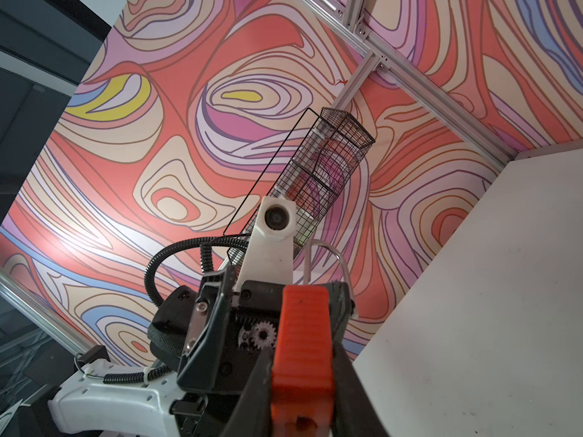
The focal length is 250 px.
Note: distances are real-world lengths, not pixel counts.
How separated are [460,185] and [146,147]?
31.28 inches

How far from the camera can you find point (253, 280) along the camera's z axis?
19.0cm

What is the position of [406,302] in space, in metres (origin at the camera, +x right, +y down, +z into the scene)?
(0.253, 0.174, 0.532)

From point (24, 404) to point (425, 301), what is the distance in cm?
60.1

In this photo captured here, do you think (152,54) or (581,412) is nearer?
(581,412)

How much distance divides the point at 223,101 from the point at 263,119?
10.8cm

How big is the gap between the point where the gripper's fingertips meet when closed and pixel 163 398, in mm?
241

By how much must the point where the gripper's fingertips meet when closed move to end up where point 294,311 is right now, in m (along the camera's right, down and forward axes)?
(0.000, -0.015, 0.004)

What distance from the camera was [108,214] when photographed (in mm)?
666

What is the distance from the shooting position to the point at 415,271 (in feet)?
2.012

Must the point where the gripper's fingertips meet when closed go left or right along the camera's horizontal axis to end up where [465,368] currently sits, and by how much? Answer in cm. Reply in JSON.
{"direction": "right", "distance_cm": 23.4}

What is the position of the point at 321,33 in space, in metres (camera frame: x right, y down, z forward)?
(0.074, -0.423, 0.594)

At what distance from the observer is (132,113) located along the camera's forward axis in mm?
637

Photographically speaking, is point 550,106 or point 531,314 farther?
point 550,106

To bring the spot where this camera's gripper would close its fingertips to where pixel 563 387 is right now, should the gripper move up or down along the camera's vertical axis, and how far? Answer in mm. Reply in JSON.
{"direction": "down", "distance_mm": 102}

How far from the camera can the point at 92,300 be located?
0.696 meters

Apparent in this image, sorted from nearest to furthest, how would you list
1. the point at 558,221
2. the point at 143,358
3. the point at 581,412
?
the point at 581,412, the point at 558,221, the point at 143,358

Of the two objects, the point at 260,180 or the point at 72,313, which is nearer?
the point at 260,180

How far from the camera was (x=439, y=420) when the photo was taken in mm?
312

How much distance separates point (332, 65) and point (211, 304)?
2.009ft

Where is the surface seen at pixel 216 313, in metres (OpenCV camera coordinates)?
(-0.039, 0.047, 0.130)

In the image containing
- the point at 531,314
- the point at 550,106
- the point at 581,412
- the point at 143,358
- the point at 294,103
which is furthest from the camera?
the point at 143,358

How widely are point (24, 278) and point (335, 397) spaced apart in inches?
39.26

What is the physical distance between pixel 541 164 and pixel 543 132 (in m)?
0.072

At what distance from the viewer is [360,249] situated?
0.624 meters

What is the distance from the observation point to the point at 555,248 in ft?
1.037

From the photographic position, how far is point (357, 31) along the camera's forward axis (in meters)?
0.559
